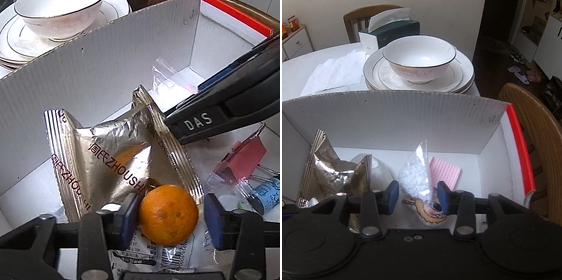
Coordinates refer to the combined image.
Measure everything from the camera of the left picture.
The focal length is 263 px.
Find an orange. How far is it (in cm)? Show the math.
Pixel: (168, 214)
Edge pixels: (143, 197), (192, 233)
Apparent span = √((192 − 143)² + (233 − 197)²) = 61 px
Real span ≈ 3.5 cm
Depth = focal length × real span ÷ apparent span = 263 × 3.5 ÷ 61 = 15.1 cm
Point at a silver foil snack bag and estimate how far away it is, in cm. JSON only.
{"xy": [112, 159], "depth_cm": 16.0}
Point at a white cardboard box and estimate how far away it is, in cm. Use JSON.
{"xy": [91, 69], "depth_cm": 20.9}
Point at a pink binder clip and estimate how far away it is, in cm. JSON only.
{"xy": [244, 158], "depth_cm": 22.7}
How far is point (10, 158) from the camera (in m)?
0.192
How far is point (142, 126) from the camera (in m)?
0.168
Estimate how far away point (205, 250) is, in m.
0.162
